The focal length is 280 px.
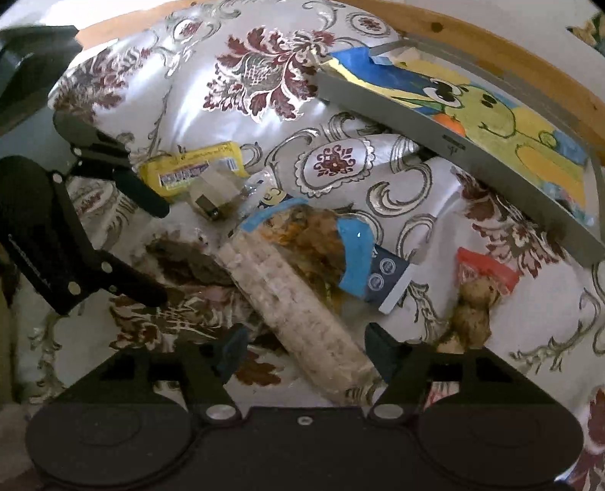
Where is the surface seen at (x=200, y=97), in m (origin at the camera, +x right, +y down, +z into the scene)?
(-0.124, -0.184, 0.302)

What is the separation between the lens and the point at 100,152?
16.8 centimetres

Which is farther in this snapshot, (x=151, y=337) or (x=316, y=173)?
(x=316, y=173)

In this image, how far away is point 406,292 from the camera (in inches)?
8.31

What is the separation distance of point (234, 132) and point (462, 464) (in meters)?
0.34

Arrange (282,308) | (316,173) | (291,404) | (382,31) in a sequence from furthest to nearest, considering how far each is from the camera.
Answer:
(382,31)
(316,173)
(282,308)
(291,404)

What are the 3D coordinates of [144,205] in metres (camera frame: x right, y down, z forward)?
(-0.133, -0.035, 0.215)

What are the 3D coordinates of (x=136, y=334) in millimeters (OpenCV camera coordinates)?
(-117, 60, 169)

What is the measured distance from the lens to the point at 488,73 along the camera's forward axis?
0.32 metres

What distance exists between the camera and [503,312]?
18.1cm

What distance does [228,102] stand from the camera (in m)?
0.31

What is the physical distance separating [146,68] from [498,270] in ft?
1.58

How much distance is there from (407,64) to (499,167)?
27.3cm

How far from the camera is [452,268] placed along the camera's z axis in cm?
21.1

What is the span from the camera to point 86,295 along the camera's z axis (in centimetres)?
11.3

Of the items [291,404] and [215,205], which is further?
[215,205]

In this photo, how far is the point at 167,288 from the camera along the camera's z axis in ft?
0.69

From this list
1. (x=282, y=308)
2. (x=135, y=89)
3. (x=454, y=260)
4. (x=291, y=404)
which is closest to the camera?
(x=291, y=404)

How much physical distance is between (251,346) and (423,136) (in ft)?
0.78

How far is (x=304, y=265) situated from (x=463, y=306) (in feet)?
0.40

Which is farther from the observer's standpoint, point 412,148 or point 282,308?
point 412,148

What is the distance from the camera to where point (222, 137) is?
0.995 feet

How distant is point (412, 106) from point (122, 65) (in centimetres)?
41.0
